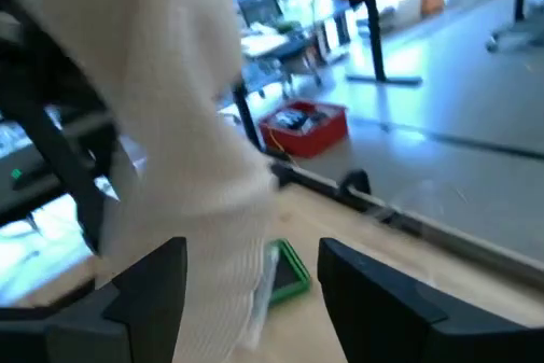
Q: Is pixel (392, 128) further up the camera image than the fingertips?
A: Yes.
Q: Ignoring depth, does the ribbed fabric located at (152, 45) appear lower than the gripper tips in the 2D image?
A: No.
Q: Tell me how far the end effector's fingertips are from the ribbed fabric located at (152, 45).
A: Something like 8.4 cm.
